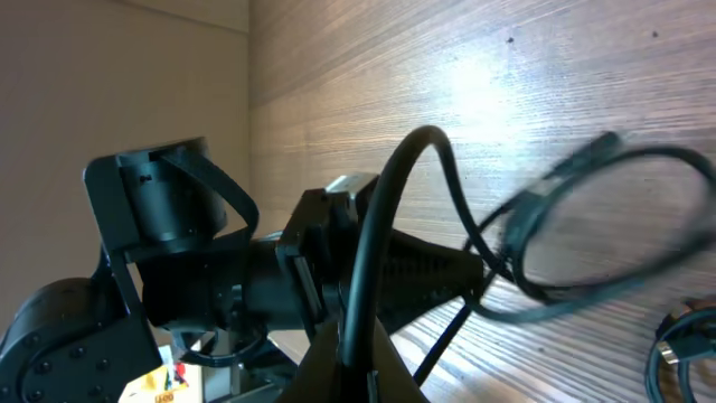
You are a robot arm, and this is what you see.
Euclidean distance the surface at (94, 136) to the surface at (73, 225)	17.0 cm
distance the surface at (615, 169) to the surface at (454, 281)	17.5 cm
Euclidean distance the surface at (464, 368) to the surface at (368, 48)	41.2 cm
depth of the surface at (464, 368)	39.0 cm
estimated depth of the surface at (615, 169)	27.1 cm
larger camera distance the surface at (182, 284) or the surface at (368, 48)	The surface at (368, 48)
